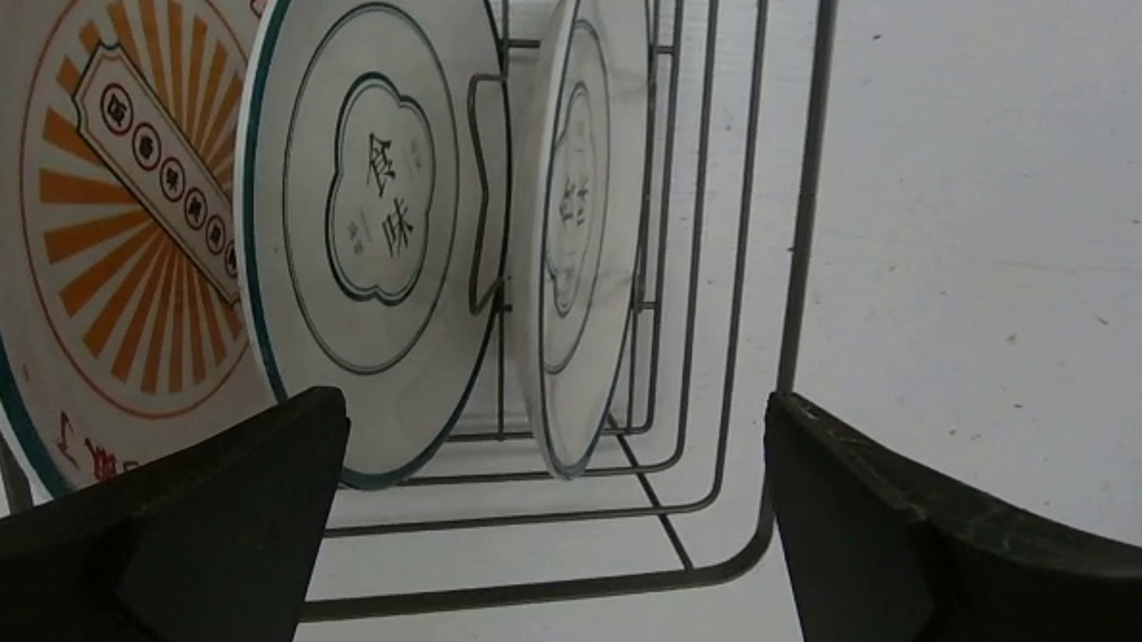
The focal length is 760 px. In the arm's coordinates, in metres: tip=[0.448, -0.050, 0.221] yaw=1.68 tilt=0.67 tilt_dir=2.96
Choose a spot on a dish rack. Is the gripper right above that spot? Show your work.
Dish rack: at (714, 200)
Where the gripper would land: (526, 361)
Error right in the picture ≈ 0.115 m
Error up in the picture ≈ 0.022 m
Picture right, in the arm's axes = (cos(yaw), sin(yaw)) = (cos(1.68), sin(1.68)) = (-0.109, 0.994)
Picture up, in the arm's axes = (-sin(yaw), cos(yaw)) = (-0.994, -0.109)
Move = error right × picture right + error up × picture up = 0.115 × (-0.109, 0.994) + 0.022 × (-0.994, -0.109) = (-0.034, 0.112) m
New position = tip + move = (0.448, -0.050) + (-0.034, 0.112) = (0.414, 0.062) m
Length of the move = √((-0.034)² + 0.112²) = 0.117 m
Lined up (within 0.02 m)? 0.117 ≥ 0.02, so no
